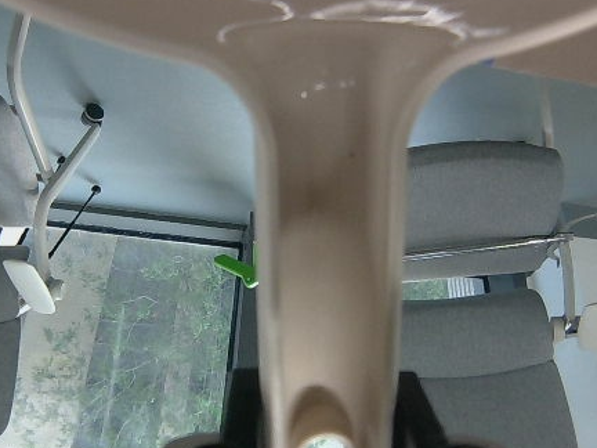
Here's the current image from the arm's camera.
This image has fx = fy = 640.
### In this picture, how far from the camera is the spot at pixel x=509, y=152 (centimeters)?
115 cm

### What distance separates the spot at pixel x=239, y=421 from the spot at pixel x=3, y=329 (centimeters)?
138 cm

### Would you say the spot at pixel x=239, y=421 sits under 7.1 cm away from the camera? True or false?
False

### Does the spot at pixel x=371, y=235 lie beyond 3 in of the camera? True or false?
True

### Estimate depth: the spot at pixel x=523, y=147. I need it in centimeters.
116 cm

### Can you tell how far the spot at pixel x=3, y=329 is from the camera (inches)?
53 in

